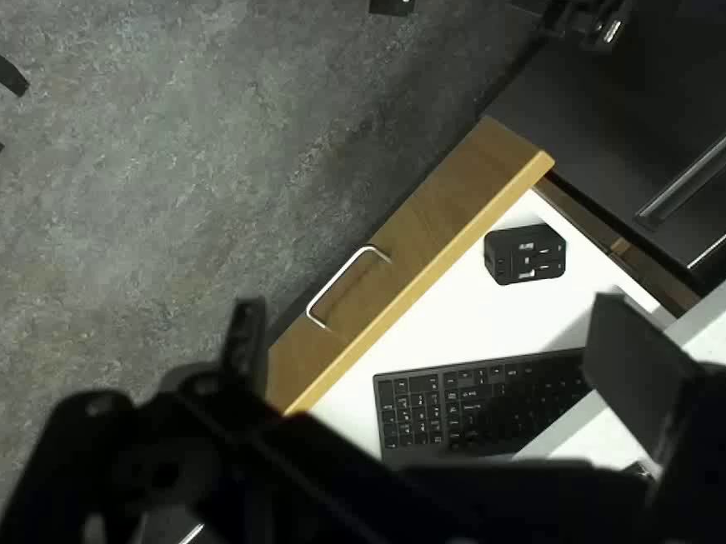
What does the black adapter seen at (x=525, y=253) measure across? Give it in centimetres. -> 6.2
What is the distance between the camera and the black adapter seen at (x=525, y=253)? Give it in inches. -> 25.7
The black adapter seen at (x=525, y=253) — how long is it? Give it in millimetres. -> 88
